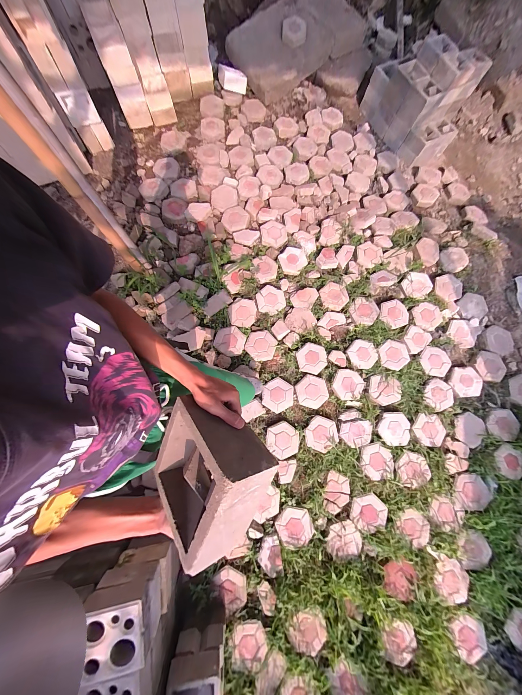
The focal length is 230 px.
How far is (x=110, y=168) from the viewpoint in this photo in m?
1.75

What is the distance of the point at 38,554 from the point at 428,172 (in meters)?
2.99

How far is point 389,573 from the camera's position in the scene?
121.0cm

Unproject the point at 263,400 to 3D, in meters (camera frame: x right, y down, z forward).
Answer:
(0.017, 0.337, 1.443)

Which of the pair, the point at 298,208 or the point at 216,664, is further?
the point at 298,208

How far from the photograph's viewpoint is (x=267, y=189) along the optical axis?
175.7cm

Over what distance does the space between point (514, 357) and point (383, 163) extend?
187.9 centimetres

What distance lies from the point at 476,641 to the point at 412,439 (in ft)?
3.12

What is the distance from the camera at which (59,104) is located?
1401 millimetres

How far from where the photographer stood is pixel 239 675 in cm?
111.1

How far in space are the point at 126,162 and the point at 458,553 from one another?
3291mm

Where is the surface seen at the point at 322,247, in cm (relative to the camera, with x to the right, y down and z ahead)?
(46.7, -75.5, 171.7)

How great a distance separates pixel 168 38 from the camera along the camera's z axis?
1.63 metres

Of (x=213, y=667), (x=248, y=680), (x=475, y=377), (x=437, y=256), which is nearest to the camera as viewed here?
(x=213, y=667)

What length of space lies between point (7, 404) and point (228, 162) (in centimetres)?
226.6

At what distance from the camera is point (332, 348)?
155.5 centimetres

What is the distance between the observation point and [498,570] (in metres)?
1.21

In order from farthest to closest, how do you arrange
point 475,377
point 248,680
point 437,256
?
point 437,256 → point 475,377 → point 248,680

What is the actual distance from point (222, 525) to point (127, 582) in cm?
91.7

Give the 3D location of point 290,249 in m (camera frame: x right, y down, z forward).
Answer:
(0.220, -0.730, 1.698)

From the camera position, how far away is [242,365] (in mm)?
1507

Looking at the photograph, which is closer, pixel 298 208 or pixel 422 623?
pixel 422 623

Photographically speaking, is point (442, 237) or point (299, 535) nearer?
point (299, 535)
